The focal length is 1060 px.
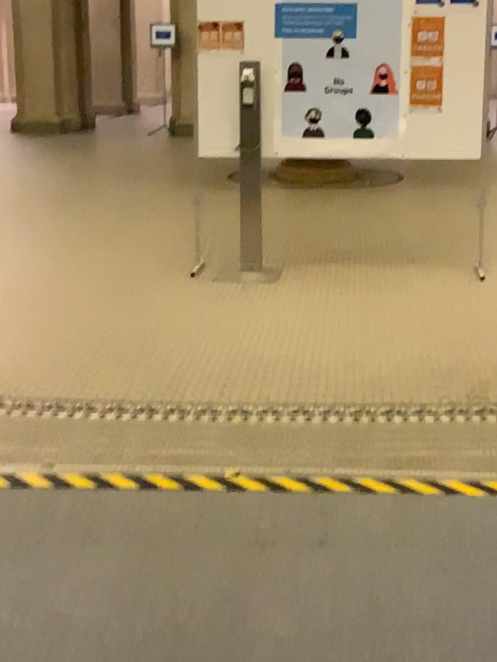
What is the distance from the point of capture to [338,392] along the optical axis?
178 inches

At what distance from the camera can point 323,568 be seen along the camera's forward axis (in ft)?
10.0

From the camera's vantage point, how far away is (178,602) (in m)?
2.88

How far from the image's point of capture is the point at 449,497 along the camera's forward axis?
349 centimetres

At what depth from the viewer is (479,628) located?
2.72 metres

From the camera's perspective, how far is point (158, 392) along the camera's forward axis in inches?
179

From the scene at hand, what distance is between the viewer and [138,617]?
9.22 feet

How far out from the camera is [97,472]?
3736 millimetres

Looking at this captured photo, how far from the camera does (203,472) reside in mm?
3730
